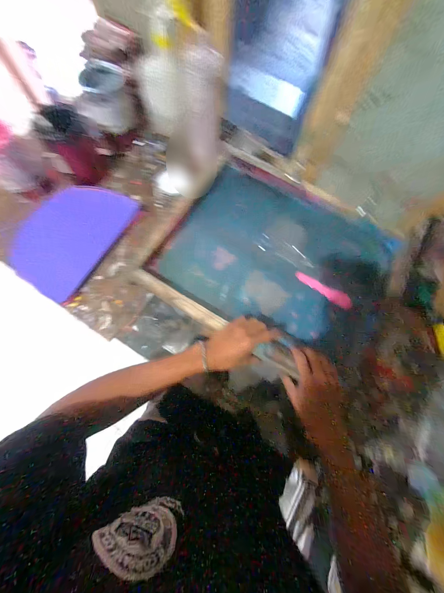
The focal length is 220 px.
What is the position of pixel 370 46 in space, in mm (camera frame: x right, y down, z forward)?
(305, -514, 447)

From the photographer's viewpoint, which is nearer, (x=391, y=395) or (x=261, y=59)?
(x=391, y=395)

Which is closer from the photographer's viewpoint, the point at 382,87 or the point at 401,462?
the point at 401,462

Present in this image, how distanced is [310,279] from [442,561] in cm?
54.3

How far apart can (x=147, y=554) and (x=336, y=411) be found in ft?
1.401

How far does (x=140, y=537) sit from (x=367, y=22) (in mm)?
868

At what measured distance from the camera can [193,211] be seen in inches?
21.72

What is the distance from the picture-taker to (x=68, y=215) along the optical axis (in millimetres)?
537

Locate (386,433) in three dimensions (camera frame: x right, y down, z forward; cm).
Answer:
(33.6, 28.0, 44.5)

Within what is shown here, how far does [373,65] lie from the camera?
45.9 cm

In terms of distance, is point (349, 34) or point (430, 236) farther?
point (430, 236)

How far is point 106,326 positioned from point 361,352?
1.892ft

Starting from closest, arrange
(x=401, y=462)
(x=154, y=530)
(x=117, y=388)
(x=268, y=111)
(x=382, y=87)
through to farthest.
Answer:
(x=154, y=530) < (x=117, y=388) < (x=401, y=462) < (x=382, y=87) < (x=268, y=111)

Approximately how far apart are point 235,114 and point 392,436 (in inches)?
49.97

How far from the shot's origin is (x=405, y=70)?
1.432 feet

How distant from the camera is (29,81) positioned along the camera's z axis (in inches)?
47.88

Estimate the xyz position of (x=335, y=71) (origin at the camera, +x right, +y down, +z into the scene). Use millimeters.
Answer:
(270, -535, 517)

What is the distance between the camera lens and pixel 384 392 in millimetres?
467

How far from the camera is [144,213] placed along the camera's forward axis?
542 mm

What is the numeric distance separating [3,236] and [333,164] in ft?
2.990

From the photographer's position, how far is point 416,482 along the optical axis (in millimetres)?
417

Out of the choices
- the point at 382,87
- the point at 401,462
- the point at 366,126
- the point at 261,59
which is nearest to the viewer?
the point at 401,462

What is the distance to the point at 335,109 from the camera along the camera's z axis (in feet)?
1.789
